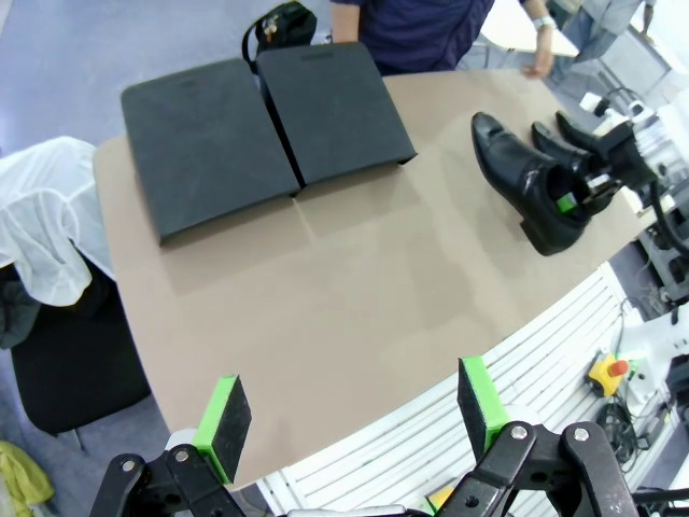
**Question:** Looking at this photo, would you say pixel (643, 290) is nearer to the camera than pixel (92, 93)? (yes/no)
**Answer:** no

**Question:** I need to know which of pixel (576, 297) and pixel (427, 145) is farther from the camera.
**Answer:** pixel (576, 297)

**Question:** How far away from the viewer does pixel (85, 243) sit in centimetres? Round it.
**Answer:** 78

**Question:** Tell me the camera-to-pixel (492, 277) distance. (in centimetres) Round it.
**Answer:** 67

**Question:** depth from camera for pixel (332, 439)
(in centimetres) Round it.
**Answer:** 50

